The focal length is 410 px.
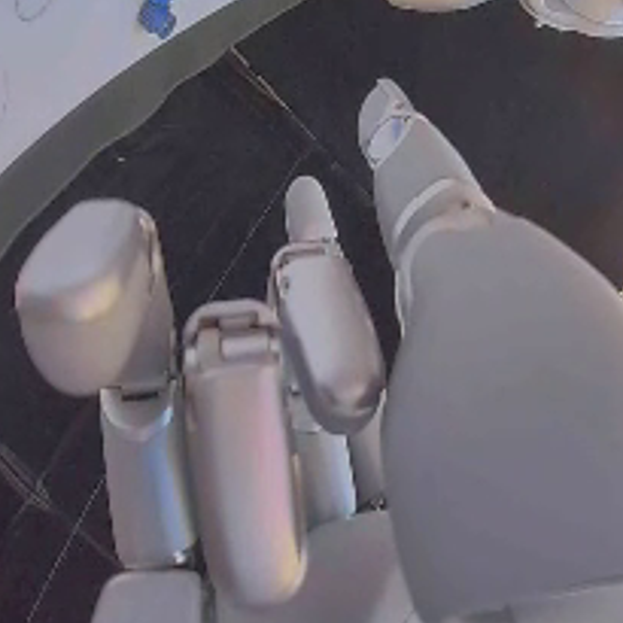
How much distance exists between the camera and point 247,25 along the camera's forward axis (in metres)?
0.43

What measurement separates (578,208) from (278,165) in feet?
2.67

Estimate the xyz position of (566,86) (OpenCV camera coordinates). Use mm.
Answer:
(629, -462, 828)

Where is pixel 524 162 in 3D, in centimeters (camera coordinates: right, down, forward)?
(54.4, -31.2, 93.1)

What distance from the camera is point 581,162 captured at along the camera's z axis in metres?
0.89

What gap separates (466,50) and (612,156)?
0.47m

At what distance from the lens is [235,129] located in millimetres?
956

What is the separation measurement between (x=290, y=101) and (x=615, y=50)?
86.9cm

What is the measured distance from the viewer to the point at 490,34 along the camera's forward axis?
0.84 m

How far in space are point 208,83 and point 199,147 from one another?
0.13 meters

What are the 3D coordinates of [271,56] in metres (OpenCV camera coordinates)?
(-0.121, -0.511, 0.972)

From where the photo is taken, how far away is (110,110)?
0.30 meters

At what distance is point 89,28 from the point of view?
217 millimetres

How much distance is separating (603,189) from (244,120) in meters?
0.96

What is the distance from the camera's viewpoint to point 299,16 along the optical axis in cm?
92.4

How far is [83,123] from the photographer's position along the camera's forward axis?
0.910 ft

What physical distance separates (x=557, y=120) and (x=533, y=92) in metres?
0.09

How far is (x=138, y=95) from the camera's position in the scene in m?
0.33
